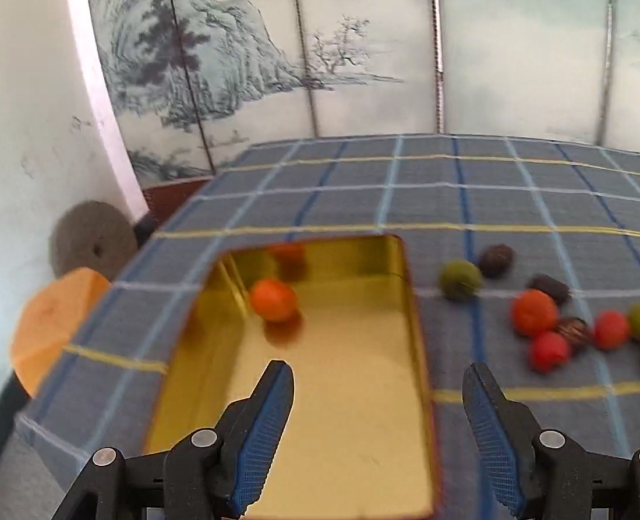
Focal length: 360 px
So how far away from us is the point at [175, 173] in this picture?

1.554 meters

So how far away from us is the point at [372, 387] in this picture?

0.249 meters

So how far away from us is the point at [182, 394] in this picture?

0.243 meters

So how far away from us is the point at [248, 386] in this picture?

0.268 meters

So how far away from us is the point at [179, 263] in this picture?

0.432 meters

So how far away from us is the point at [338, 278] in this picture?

0.344 meters

